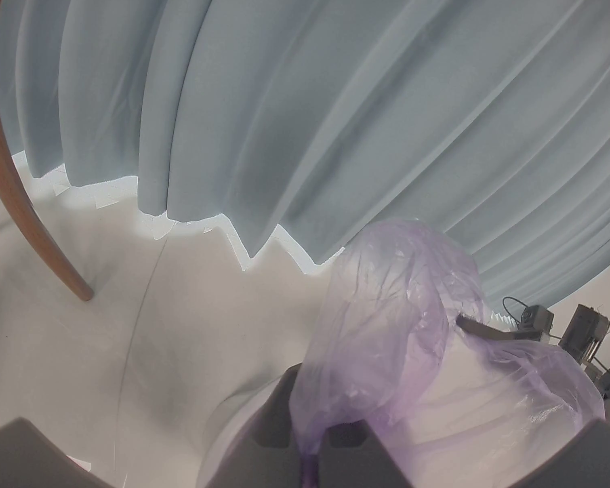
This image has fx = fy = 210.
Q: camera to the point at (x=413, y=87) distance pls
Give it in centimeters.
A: 28.1
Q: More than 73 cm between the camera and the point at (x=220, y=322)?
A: no
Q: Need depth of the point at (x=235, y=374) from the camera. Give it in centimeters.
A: 32.3
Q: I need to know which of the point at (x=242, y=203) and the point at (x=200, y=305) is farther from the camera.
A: point at (x=242, y=203)
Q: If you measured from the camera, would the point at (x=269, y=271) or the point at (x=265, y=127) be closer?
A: point at (x=265, y=127)
